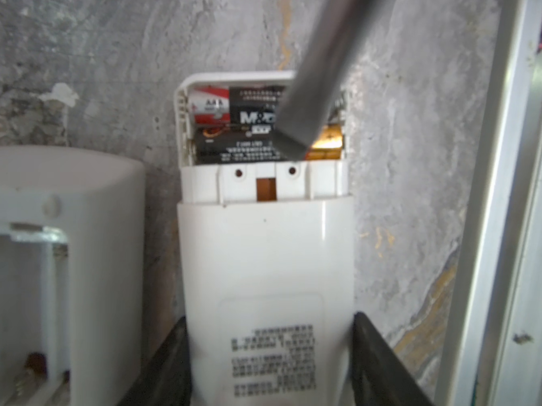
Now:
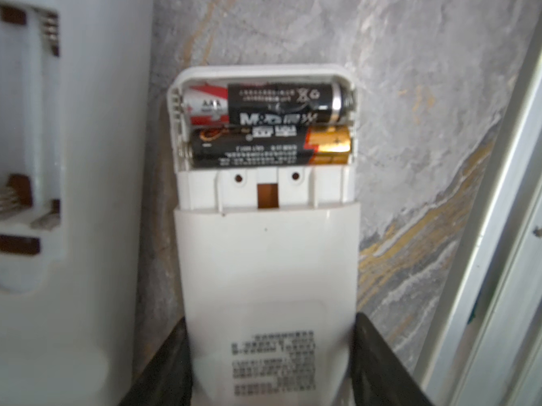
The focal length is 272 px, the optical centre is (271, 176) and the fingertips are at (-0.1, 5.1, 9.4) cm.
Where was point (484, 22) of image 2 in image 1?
[427, 171]
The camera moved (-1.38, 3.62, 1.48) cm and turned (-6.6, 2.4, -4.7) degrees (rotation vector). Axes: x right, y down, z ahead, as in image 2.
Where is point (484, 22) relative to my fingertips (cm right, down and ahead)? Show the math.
Match in image 1: (427, 171)
Lens distortion: small
With the camera's turn undone = (427, 171) rotated by (6.6, -2.4, 4.7) degrees = (414, 152)
Disparity in y = 152 - 22 = 130 px
Pixels from centre = 152 - 176 = -24 px
Depth = (focal length · move down - pixels from centre · move ahead) / disparity = (272 · 3.62 - (-24) · 1.48) / 130 = (984.64 - (-35.52)) / 130 = 1020.16 / 130 = 7.8 cm
Right of the camera ≈ 6.2 cm
Down from the camera ≈ -4.2 cm
From the fingertips = (right, down, depth) - fingertips = (6.2, -4.2, 7.8) - (-0.1, 5.1, 9.4) = (6.3, -9.3, -1.6) cm
Is that point where the fingertips would close? no
